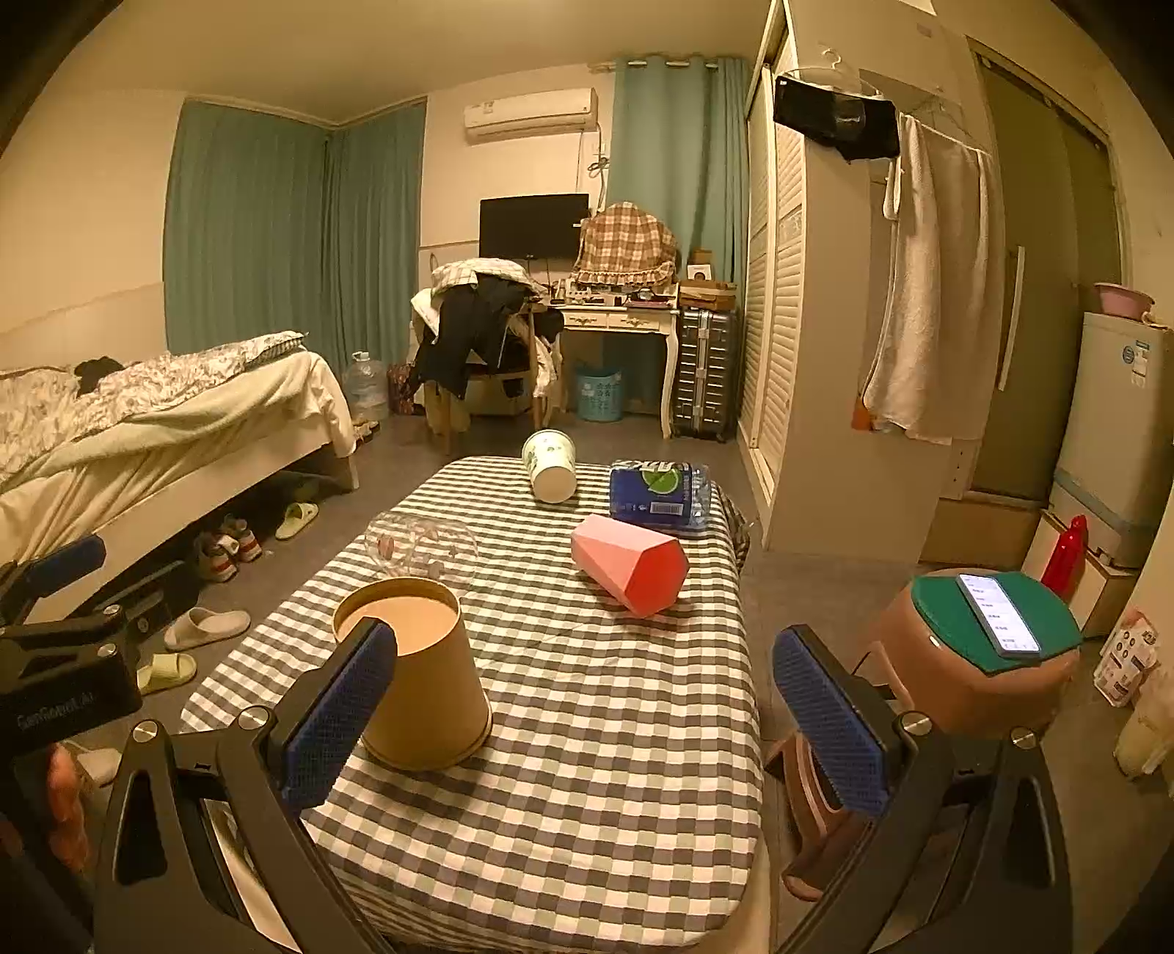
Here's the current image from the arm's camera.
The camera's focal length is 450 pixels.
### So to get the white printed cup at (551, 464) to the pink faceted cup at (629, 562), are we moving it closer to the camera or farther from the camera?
closer

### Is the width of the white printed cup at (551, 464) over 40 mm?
yep

